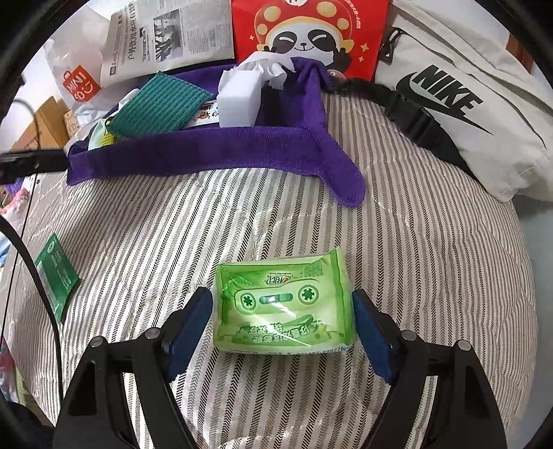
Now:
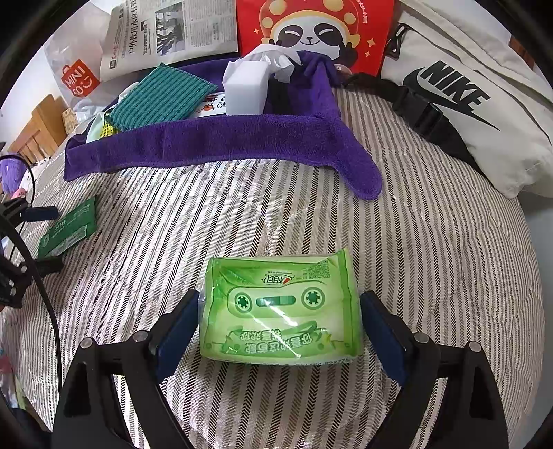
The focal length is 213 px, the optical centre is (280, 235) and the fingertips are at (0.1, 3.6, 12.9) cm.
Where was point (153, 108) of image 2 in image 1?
[151, 117]
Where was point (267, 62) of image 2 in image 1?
[260, 71]
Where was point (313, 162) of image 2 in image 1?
[300, 171]
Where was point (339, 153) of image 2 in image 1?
[324, 162]
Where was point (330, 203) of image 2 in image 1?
[314, 211]
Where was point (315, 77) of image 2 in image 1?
[308, 84]
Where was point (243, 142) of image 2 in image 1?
[235, 152]
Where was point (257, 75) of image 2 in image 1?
[249, 85]
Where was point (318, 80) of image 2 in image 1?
[310, 87]
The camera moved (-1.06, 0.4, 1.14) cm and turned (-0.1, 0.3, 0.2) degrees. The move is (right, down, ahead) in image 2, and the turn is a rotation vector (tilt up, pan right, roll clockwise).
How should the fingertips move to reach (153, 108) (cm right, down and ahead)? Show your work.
In image 1: (151, 117)
Lens distortion: too large to triangulate
Depth ~ 16.8 cm
Right of the camera ~ -13.8 cm
Down from the camera ~ -13.7 cm
From the fingertips = (right, down, depth) - fingertips = (-13.8, -13.7, 16.8) - (0.1, 3.6, 12.9) = (-13.9, -17.3, 3.9) cm
Would the fingertips close on that exact spot? no
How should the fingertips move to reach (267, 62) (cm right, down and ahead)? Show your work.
In image 1: (260, 71)
Lens distortion: too large to triangulate
Depth ~ 17.3 cm
Right of the camera ~ -1.5 cm
Down from the camera ~ -18.7 cm
From the fingertips = (right, down, depth) - fingertips = (-1.5, -18.7, 17.3) - (0.1, 3.6, 12.9) = (-1.6, -22.3, 4.4) cm
Would the fingertips close on that exact spot? no
